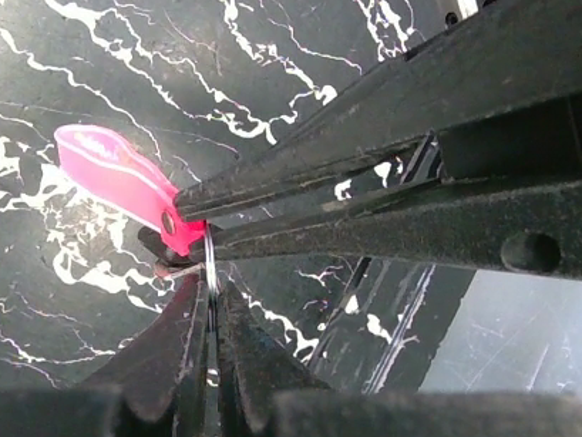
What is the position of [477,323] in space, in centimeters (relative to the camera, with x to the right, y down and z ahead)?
(17.5, 10.0, 55.3)

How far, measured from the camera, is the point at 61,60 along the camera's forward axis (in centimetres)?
31.0

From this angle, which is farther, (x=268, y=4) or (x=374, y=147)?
(x=268, y=4)

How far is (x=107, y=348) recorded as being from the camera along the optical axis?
348mm

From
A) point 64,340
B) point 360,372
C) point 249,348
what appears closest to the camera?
point 249,348

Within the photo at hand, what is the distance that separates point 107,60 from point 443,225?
0.891ft

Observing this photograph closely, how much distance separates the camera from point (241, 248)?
136 millimetres

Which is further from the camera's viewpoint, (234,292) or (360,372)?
(360,372)

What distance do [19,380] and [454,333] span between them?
0.38m

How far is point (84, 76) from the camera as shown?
1.044 ft

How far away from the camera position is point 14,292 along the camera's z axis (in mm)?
311

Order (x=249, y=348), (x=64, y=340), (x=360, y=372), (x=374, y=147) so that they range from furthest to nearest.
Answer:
(x=360, y=372) → (x=64, y=340) → (x=374, y=147) → (x=249, y=348)

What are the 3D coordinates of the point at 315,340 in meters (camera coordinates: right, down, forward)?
(0.018, 0.096, 0.445)

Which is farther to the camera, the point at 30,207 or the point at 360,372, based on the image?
the point at 360,372

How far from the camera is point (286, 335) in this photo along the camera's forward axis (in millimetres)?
429

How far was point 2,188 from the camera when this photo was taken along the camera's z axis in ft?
0.98

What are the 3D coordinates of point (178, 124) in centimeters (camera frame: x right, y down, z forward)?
(-7.3, -6.1, 35.6)

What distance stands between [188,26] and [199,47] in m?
0.01

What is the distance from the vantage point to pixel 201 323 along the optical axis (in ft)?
0.35

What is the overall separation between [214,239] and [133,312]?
0.23 meters

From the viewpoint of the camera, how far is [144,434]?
0.139 ft

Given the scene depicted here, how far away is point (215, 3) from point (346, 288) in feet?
0.78

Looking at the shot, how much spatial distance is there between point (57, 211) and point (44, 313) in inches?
2.48
